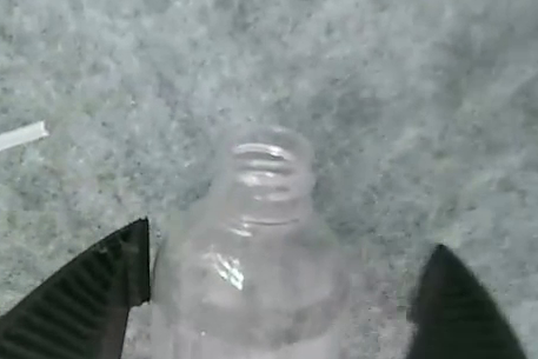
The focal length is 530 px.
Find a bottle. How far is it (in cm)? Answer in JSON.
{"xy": [251, 284], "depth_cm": 13.0}
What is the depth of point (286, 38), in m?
0.120
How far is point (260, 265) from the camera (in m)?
0.129
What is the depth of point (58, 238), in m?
0.136
